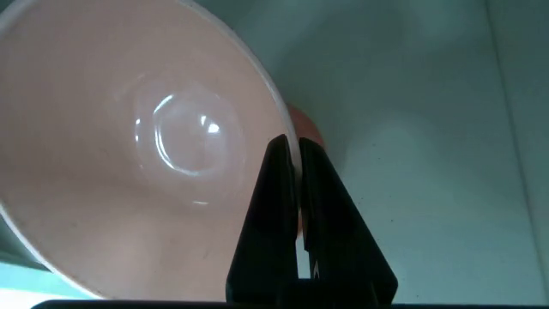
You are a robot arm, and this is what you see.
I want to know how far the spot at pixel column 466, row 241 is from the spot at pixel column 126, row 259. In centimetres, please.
21.4 centimetres

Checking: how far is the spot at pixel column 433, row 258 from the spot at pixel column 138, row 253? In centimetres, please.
18.6 centimetres

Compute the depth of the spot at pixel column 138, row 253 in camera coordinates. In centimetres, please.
17.2 centimetres

